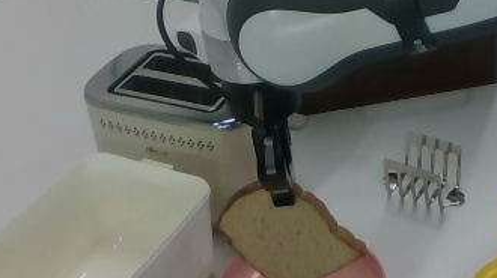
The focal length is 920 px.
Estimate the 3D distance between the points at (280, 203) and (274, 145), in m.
0.10
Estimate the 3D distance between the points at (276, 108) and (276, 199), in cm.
13.1
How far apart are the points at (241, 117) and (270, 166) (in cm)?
5.3
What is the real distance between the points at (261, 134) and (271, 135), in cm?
1.0
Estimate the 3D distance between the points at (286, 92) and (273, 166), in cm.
7.2
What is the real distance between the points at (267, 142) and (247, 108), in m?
0.04
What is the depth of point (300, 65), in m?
0.67
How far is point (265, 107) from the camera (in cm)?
84.6
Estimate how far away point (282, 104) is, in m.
0.85
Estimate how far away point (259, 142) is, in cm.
86.7
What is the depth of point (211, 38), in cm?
80.7
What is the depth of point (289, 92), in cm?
85.2
